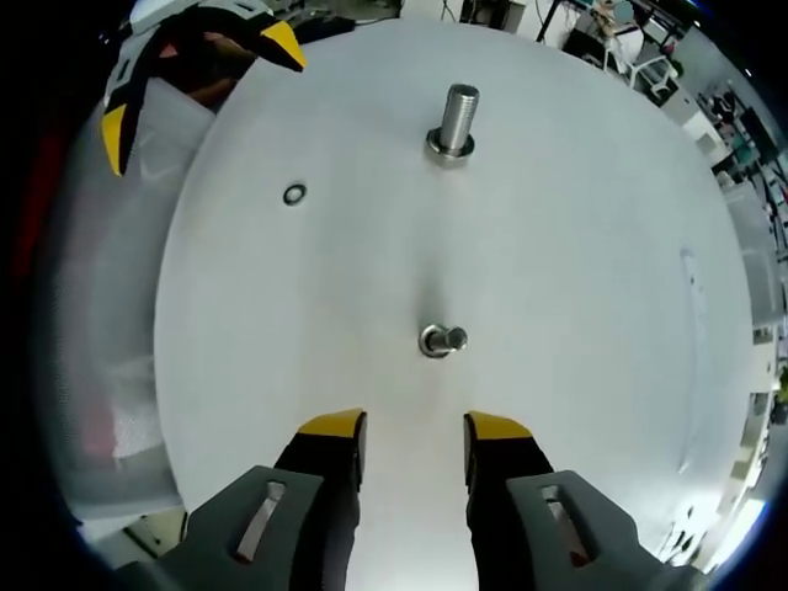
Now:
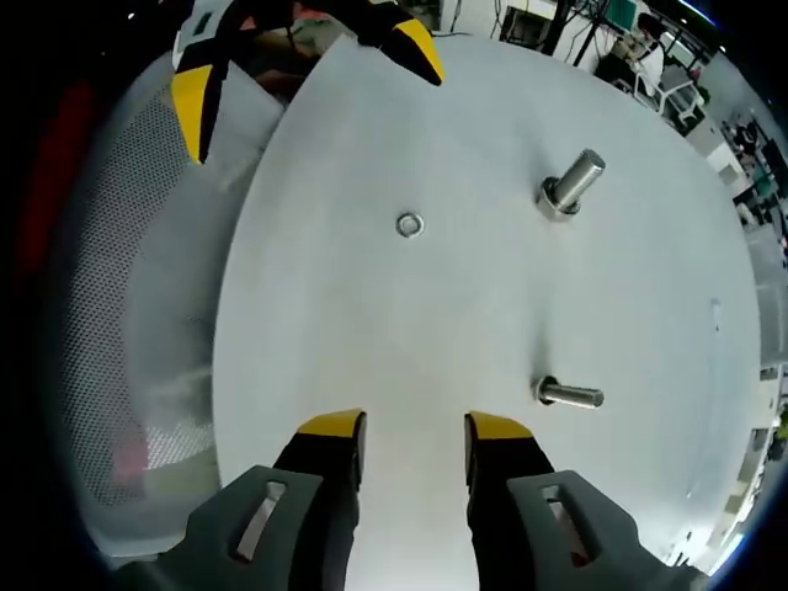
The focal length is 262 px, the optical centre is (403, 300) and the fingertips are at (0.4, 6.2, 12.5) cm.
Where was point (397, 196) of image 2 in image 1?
[288, 171]
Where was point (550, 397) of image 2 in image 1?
[440, 348]
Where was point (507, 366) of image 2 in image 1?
[390, 317]
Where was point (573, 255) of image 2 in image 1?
[469, 199]
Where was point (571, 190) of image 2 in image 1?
[455, 131]
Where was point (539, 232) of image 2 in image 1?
[429, 180]
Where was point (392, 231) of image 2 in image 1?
[279, 203]
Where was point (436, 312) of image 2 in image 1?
[316, 269]
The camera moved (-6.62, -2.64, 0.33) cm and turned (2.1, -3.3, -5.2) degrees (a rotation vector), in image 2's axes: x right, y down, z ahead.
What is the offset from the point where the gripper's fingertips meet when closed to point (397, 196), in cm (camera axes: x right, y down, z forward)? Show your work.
In image 1: (288, 171)
Lens distortion: too large to triangulate
Depth by eye ≈ 18.0 cm
Right of the camera ≈ -0.4 cm
Down from the camera ≈ -7.6 cm
Offset = (right, down, depth) - fingertips = (-0.4, -7.6, 18.0) - (0.4, 6.2, 12.5) = (-0.8, -13.8, 5.5) cm
Between the fingers? no
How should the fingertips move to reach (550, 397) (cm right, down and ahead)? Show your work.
In image 1: (440, 348)
Lens distortion: too large to triangulate
Depth by eye ≈ 13.3 cm
Right of the camera ≈ 9.0 cm
Down from the camera ≈ 5.9 cm
Offset = (right, down, depth) - fingertips = (9.0, 5.9, 13.3) - (0.4, 6.2, 12.5) = (8.6, -0.3, 0.8) cm
Between the fingers? no
